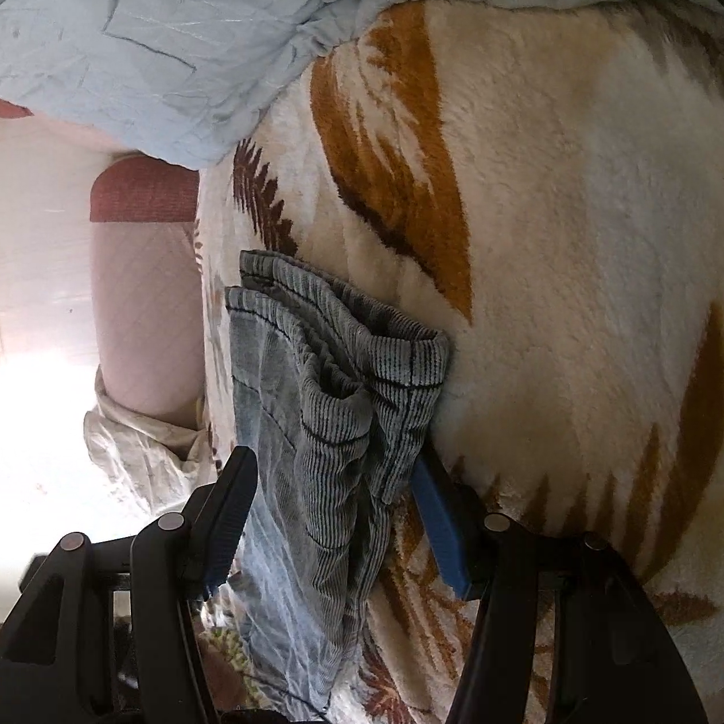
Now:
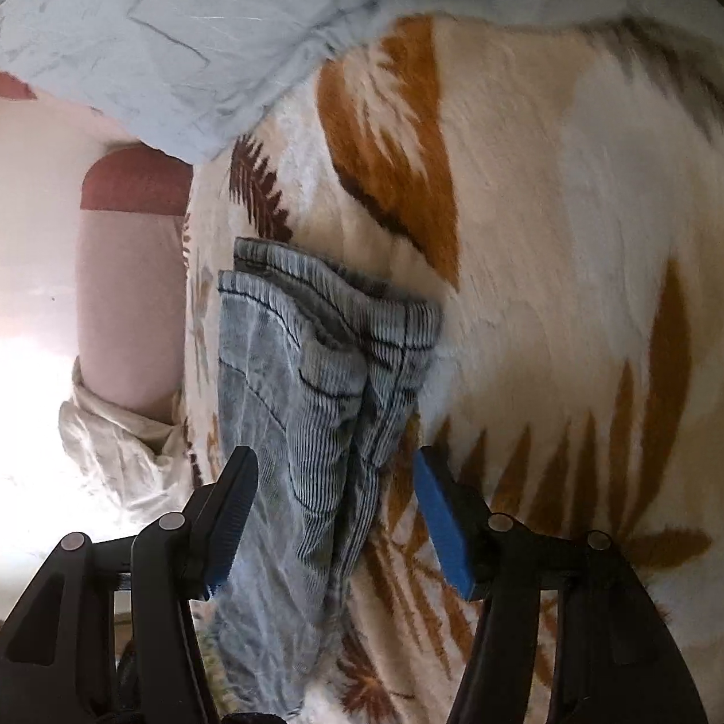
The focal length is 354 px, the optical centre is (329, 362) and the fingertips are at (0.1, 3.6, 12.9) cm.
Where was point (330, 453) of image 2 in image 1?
[337, 496]
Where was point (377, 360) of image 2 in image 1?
[383, 399]
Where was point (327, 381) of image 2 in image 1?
[328, 431]
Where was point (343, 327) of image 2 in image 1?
[348, 360]
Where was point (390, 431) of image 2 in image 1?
[399, 470]
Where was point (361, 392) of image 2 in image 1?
[367, 432]
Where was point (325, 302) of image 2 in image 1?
[330, 328]
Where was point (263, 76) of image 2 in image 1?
[255, 78]
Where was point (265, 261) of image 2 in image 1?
[271, 276]
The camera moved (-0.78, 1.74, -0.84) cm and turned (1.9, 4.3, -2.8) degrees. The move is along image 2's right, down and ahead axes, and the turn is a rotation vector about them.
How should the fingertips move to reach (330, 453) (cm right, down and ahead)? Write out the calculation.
Same point in image 1: (337, 496)
Lens distortion: too large to triangulate
Estimated depth ≈ 12.4 cm
Right of the camera = (x - centre x) * depth / focal length = (330 - 329) * 12.4 / 354 = 0.0 cm
Down from the camera = (y - centre y) * depth / focal length = (453 - 362) * 12.4 / 354 = 3.2 cm
From the fingertips = (right, down, depth) - fingertips = (0.0, 3.2, 12.4) - (0.1, 3.6, 12.9) = (-0.1, -0.4, -0.5) cm
Would the fingertips close on that exact spot? yes
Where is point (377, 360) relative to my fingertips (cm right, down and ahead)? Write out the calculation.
Same point in image 1: (383, 399)
Lens distortion: small
Without the rotation = (383, 399) rotated by (-1.9, -4.3, 2.8) degrees = (354, 412)
Parallax in y = 412 - 360 = 52 px
Pixels from centre = 412 - 362 = 50 px
Depth = (focal length * move down - pixels from centre * move ahead) / parallax = (354 * 1.74 - 50 * (-0.84)) / 52 = (615.96 - (-42)) / 52 = 657.96 / 52 = 12.7 cm
Right of the camera = (x - centre x) * depth / focal length = (377 - 329) * 12.7 / 354 = 1.7 cm
Down from the camera = (y - centre y) * depth / focal length = (360 - 362) * 12.7 / 354 = -0.1 cm
From the fingertips = (right, down, depth) - fingertips = (1.7, -0.1, 12.7) - (0.1, 3.6, 12.9) = (1.6, -3.7, -0.2) cm
Would the fingertips close on that exact spot? no
